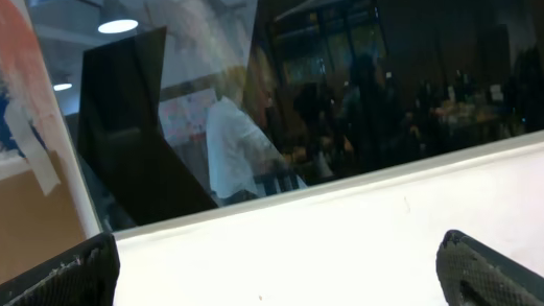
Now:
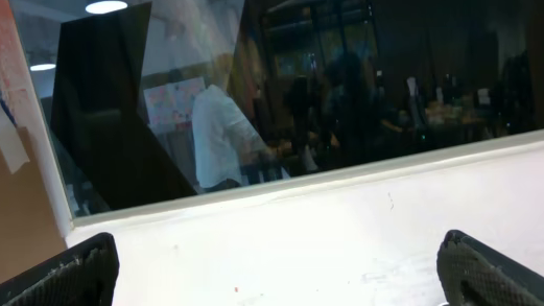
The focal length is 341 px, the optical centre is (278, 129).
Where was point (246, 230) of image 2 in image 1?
[267, 237]
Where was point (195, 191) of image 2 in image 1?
[214, 203]
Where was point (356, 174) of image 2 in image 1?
[372, 178]
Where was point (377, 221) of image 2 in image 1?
[395, 223]
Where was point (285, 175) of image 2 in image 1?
[301, 184]
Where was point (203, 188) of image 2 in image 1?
[220, 198]
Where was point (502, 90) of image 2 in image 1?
[515, 84]
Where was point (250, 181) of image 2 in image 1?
[266, 190]
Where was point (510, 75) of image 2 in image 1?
[522, 69]
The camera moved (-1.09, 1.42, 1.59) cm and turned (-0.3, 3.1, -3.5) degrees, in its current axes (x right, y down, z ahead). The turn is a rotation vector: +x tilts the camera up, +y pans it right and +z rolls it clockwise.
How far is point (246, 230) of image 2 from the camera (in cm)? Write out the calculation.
In image 1: (267, 237)
Lens distortion: small
With the camera's turn undone = (267, 237) rotated by (0.3, -3.1, 3.5) degrees = (242, 234)
Shift in x = 242 − 246 = -4 px, too small to triangulate
Depth by eye ≈ 71.1 cm
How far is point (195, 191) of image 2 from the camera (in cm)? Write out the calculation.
In image 1: (214, 203)
Lens distortion: small
With the camera's turn undone = (214, 203) rotated by (0.3, -3.1, 3.5) degrees = (190, 197)
Shift in y = 197 − 191 = 6 px, too small to triangulate
Depth by eye ≈ 73.6 cm
